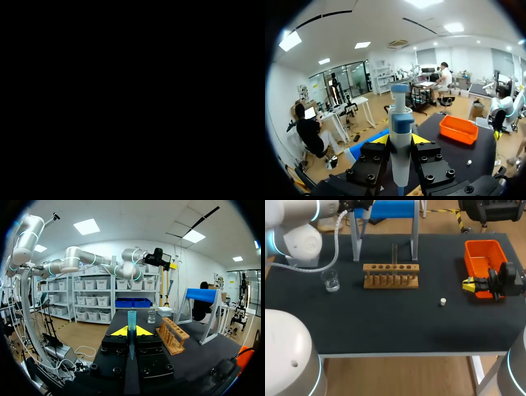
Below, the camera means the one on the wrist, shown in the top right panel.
camera-nearest of point (380,128) and the pipette at (399,122): the pipette at (399,122)
camera depth of point (410,33): 2.48 metres
measured depth of point (456,148): 0.40 metres
